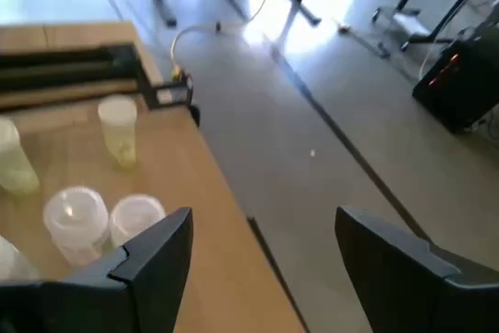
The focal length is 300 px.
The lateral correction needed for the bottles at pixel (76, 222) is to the left.
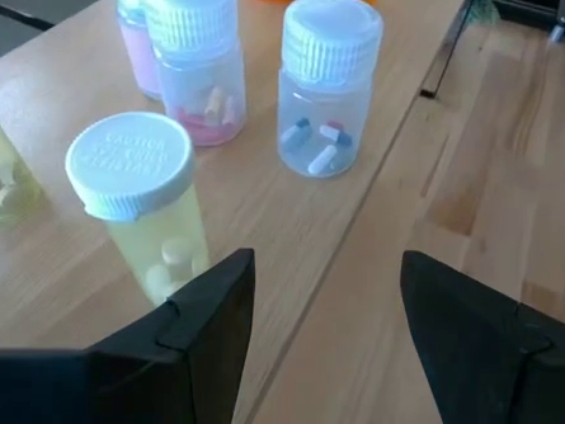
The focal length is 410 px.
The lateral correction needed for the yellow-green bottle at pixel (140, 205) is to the left.
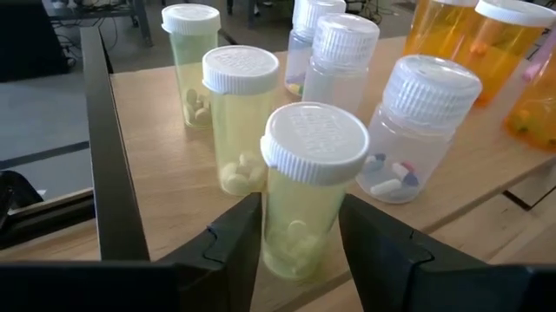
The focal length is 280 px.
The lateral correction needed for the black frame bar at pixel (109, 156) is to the left.
